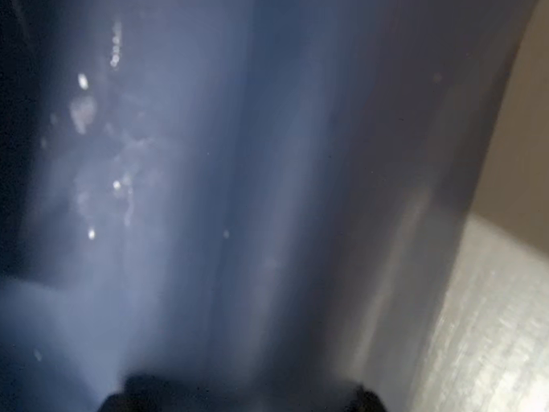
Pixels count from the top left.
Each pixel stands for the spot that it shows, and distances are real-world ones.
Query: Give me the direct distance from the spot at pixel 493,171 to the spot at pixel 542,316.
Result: 3.0 cm
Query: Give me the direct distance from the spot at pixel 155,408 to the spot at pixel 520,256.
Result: 8.2 cm
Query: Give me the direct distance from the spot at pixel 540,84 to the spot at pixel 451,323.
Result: 5.5 cm
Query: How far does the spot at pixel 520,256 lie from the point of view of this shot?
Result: 12.5 cm
